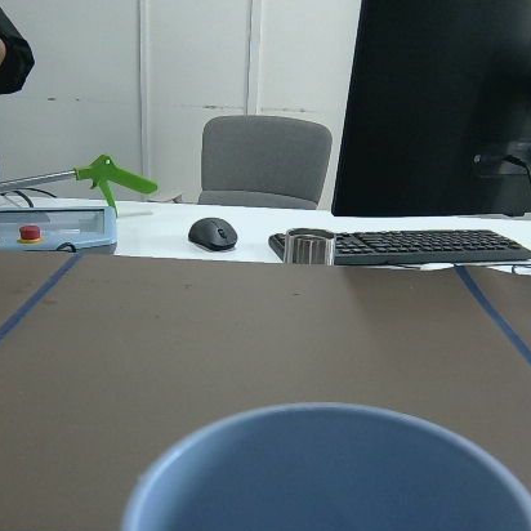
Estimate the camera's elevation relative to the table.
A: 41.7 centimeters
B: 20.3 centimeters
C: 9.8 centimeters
B
